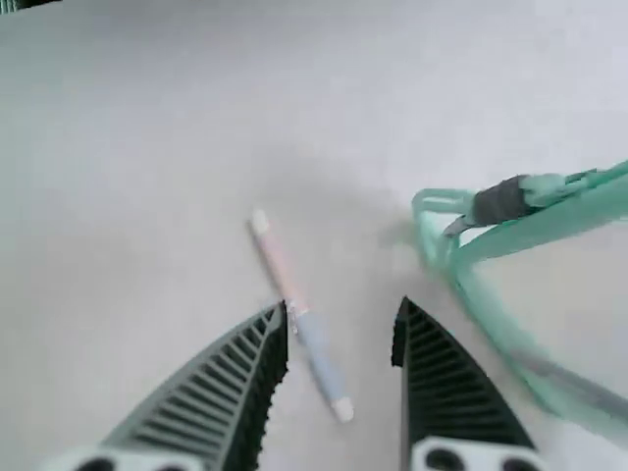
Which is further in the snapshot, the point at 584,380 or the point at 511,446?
the point at 584,380

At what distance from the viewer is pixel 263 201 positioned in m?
0.305

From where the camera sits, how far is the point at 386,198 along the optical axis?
303 millimetres

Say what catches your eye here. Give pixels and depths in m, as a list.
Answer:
- pen (295, 309): 0.292 m

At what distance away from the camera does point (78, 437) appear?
0.939ft

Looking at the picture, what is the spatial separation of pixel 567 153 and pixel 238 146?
0.743 ft

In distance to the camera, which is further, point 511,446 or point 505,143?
point 505,143

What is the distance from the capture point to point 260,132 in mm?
313

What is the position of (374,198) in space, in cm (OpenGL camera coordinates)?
(4.1, 2.6, -30.3)

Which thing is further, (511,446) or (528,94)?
(528,94)

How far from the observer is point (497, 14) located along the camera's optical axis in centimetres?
32.3

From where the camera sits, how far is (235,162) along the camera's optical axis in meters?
0.310

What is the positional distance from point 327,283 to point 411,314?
0.177 m

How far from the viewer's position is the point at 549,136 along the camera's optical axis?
0.307 metres

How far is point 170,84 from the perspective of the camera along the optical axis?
0.321m

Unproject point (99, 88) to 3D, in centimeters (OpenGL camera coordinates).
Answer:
(-15.6, 10.7, -32.1)

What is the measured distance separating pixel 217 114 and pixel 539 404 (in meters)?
0.288

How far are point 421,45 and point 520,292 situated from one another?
0.186 meters
